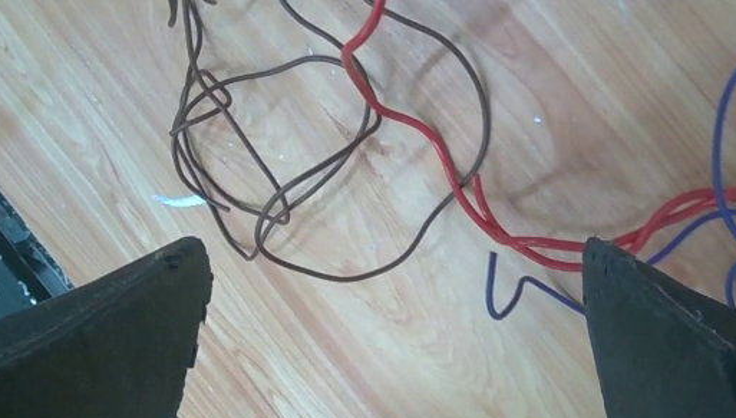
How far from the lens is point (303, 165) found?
23.4 centimetres

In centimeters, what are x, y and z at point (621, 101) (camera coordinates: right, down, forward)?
(7.2, -3.0, 16.8)

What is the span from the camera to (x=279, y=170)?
0.791ft

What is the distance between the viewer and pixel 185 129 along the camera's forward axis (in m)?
0.259

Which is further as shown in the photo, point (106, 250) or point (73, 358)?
point (106, 250)

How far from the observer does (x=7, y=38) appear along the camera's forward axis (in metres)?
0.296

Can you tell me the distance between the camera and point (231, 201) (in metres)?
0.258

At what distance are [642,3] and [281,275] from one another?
17.1 centimetres

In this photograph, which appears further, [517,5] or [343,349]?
[343,349]

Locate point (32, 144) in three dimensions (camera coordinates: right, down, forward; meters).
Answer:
(-0.166, -0.033, 0.316)

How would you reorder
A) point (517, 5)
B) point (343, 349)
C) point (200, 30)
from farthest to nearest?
1. point (343, 349)
2. point (200, 30)
3. point (517, 5)

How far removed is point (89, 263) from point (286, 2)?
7.50 inches

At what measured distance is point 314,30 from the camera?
210 millimetres

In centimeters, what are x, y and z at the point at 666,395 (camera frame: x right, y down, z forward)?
(4.6, 2.9, 9.3)

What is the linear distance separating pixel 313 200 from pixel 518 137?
86mm

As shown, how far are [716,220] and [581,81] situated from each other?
5.5 cm

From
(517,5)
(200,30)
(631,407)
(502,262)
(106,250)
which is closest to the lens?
(631,407)

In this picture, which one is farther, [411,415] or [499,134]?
[411,415]

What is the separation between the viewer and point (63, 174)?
1.023ft

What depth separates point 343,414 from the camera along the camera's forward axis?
27.3 cm

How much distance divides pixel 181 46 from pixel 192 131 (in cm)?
3.4

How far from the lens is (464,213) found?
206 millimetres

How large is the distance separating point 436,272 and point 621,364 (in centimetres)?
11.0
